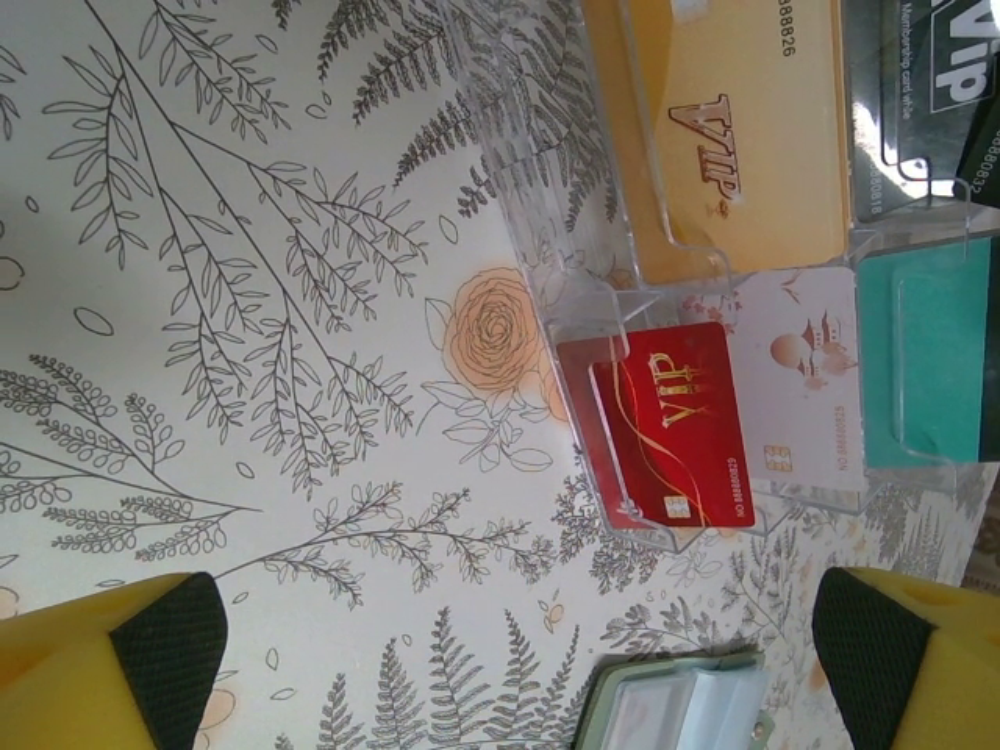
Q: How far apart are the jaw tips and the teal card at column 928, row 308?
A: 7 inches
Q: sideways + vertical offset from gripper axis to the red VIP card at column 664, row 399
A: 2 inches right, 1 inch down
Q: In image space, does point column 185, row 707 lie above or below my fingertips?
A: below
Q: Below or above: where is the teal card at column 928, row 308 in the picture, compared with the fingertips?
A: above
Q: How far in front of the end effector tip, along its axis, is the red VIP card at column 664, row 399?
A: 4 inches
